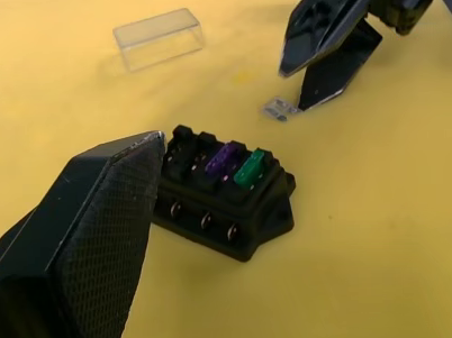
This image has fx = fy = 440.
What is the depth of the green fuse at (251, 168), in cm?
20.4
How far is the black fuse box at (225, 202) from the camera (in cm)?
20.3
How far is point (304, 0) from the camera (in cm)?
24.0
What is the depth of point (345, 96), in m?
0.28
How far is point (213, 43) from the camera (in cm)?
35.4
